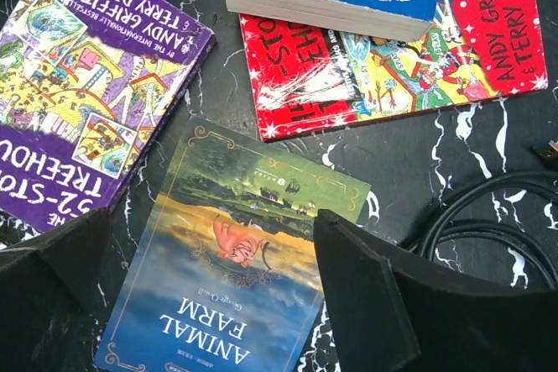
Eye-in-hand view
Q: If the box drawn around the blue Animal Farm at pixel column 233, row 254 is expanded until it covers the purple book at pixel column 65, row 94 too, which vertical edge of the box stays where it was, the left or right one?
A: right
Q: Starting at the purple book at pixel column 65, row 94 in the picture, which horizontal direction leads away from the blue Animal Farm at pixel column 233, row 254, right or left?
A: left
